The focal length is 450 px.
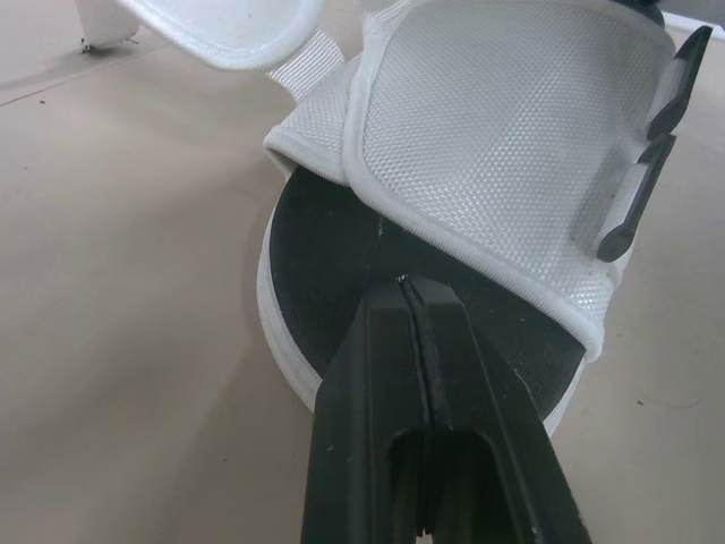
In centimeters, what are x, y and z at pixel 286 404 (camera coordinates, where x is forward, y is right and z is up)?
(10.3, -1.8, -3.1)

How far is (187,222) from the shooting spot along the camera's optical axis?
0.144m

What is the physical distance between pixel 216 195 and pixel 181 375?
2.82 inches

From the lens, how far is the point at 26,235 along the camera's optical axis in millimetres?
134

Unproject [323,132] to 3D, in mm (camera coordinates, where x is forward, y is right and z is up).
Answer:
(126, -12, 39)

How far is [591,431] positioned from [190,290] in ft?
0.362

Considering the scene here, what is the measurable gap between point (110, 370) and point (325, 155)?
0.076 meters

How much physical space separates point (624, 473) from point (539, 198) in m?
0.068

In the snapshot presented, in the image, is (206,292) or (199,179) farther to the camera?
(199,179)

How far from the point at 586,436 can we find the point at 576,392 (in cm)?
1.2

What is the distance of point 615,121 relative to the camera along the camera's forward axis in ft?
0.404

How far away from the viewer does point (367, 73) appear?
13.0 cm

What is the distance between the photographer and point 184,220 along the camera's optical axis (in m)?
0.145

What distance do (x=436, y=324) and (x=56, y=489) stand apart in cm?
8.2

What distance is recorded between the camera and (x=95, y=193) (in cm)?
15.1

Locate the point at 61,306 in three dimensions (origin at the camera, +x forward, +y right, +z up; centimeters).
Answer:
(11.7, -8.1, -1.0)

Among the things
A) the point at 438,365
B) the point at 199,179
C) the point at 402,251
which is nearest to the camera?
the point at 438,365

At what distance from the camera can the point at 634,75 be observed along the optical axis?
12.7 cm

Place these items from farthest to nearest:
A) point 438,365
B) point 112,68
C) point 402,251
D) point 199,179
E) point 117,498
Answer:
point 112,68
point 199,179
point 402,251
point 117,498
point 438,365

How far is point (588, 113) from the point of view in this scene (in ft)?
0.402

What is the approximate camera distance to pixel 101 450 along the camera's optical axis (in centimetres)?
9.2

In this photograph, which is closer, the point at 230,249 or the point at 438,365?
the point at 438,365

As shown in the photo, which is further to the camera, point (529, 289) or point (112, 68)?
point (112, 68)
